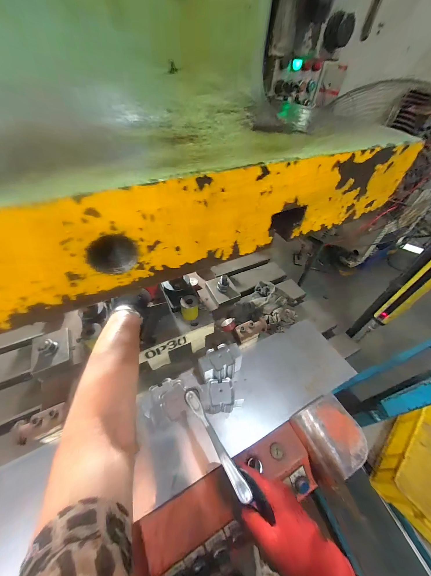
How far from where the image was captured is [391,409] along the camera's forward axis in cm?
53.0

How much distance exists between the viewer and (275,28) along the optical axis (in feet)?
1.039

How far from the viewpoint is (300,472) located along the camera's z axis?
0.448m

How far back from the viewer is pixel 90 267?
13.6 cm

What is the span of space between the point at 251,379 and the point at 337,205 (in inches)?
18.57

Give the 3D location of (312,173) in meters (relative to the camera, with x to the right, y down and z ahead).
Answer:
(0.078, -0.092, 0.168)

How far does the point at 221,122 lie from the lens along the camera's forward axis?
174 mm

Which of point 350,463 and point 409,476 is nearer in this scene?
point 350,463

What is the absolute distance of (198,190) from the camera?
5.27 inches

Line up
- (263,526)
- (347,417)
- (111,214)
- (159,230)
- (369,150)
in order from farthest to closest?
(347,417), (263,526), (369,150), (159,230), (111,214)

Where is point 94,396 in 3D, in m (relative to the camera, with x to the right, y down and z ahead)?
(-0.140, 0.126, 0.242)

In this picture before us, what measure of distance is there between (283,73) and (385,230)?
204.3cm

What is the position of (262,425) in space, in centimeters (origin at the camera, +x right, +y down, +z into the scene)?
(11.4, 33.0, 50.1)

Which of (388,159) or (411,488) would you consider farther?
(411,488)

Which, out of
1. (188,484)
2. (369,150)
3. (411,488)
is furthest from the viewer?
(411,488)

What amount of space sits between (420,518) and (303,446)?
0.353 m

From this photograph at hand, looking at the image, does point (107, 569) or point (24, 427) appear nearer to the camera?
point (107, 569)

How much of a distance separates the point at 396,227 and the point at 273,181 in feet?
8.119

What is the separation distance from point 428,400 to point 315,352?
235mm

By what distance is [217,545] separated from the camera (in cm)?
38.0

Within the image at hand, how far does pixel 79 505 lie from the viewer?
0.166 m

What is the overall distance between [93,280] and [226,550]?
1.776ft

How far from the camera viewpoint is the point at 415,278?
17.65 inches
